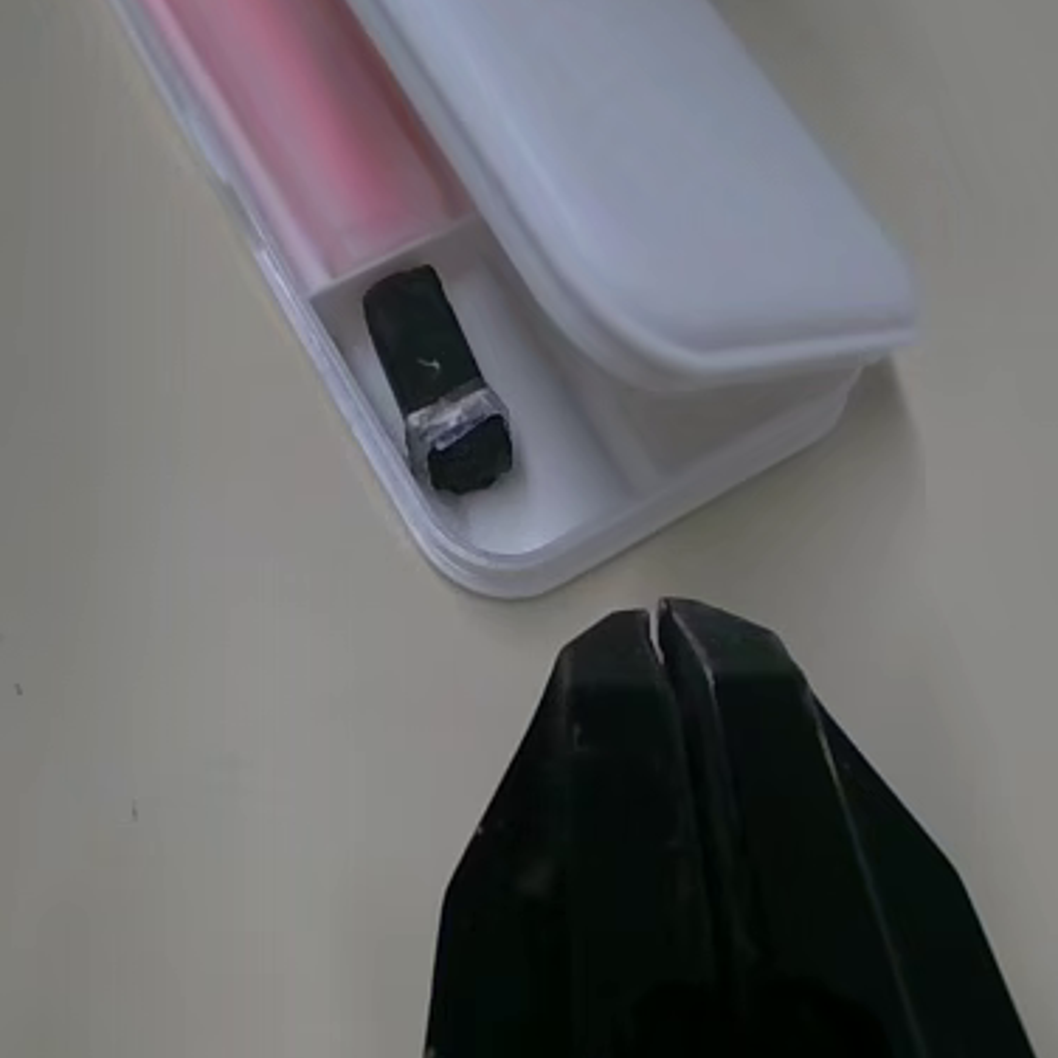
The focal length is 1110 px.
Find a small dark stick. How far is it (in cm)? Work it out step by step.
Pixel: (440, 375)
Opposite edges: (406, 272), (474, 490)
Apparent span = sqrt((474 - 406)^2 + (490 - 272)^2) = 228 px
Actual span ≈ 4.0 cm
Distance from the camera = focal length * actual span / apparent span = 1110 * 4.0 / 228 = 19.5 cm
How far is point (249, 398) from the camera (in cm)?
20.0
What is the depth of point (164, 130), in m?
0.213
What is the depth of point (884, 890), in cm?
6.3
